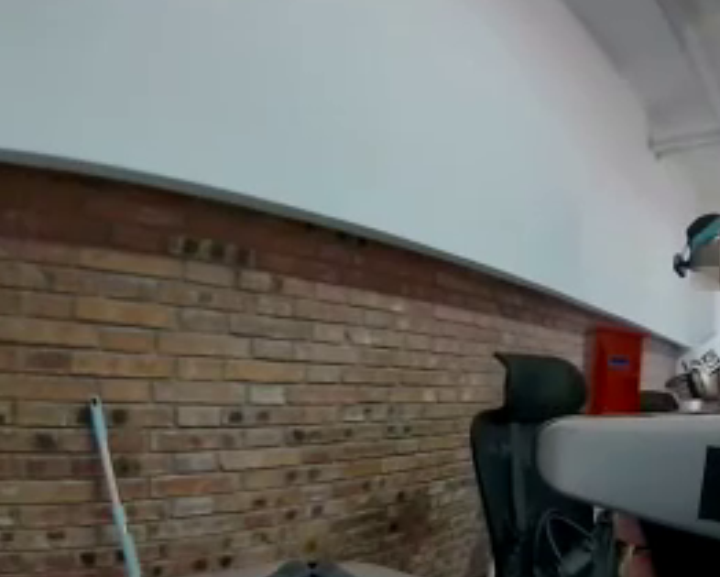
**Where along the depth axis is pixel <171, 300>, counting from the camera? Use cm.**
88.9

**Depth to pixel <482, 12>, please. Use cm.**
153.6

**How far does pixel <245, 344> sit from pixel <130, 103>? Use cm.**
60.4

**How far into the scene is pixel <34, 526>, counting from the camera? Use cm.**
63.3

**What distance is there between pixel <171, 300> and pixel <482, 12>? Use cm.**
158.6

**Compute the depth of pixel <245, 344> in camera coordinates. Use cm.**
99.9

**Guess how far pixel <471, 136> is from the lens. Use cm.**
139.5

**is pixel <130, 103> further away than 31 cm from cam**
Yep

